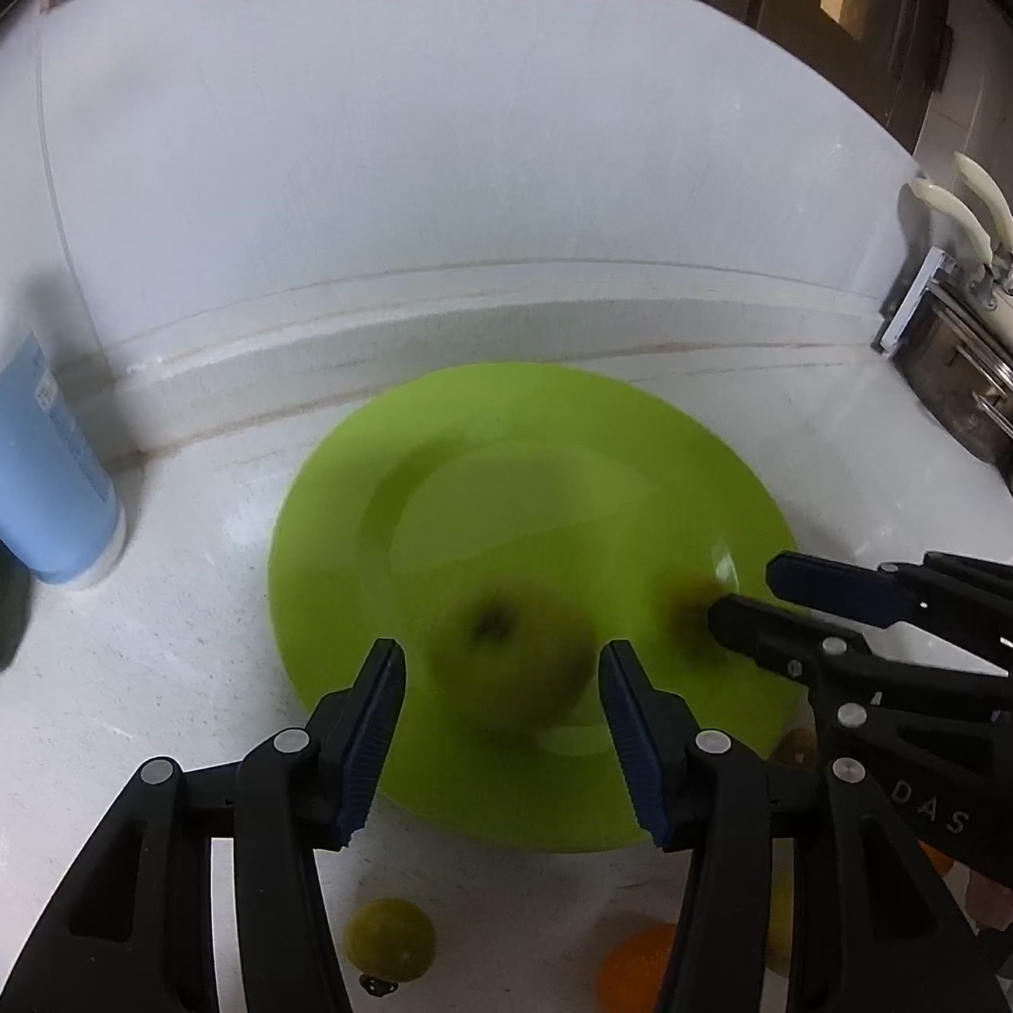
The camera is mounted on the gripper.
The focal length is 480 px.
The large green fruit at pixel x=513, y=659 is approximately 55 millimetres in width.
Of the two, the green plate and the large green fruit at pixel x=513, y=659, the farther is the green plate.
